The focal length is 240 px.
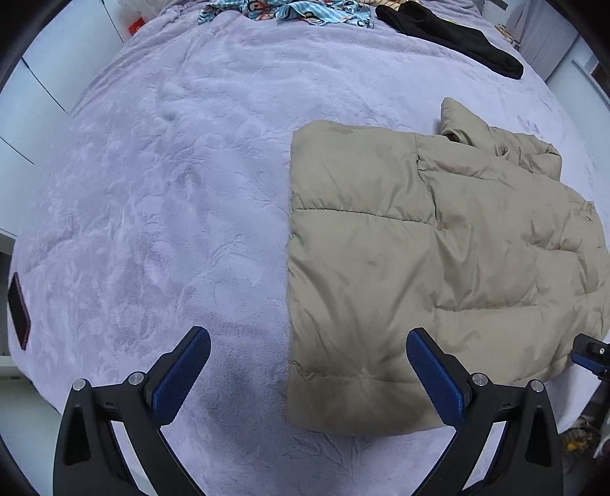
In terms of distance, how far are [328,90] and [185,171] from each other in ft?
0.723

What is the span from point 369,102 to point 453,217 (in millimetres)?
220

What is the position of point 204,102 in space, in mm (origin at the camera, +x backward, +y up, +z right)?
(-262, 227, -147)

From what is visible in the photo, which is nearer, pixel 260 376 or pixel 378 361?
pixel 378 361

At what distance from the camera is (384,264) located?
14.8 centimetres

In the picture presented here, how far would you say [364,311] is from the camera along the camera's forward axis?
0.478ft

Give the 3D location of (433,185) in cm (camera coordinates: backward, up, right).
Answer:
(-15.9, 5.8, 10.0)

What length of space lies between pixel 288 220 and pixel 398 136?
0.130 metres

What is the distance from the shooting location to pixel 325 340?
0.148 metres

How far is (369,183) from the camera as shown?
160mm

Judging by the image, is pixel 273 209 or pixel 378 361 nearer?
pixel 378 361

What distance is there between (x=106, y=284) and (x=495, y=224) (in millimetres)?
385

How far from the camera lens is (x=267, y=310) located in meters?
0.191

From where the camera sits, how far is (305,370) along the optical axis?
0.487ft

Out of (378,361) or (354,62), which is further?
(354,62)

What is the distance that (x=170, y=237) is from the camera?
213 mm

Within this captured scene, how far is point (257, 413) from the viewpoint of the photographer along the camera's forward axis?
160mm

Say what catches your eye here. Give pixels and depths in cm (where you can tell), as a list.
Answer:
- blue patterned garment (286, 12)
- dark phone (19, 309)
- beige quilted puffer jacket (419, 260): 14.7 cm
- black garment (450, 34)
- lilac plush bedspread (171, 190): 22.8 cm
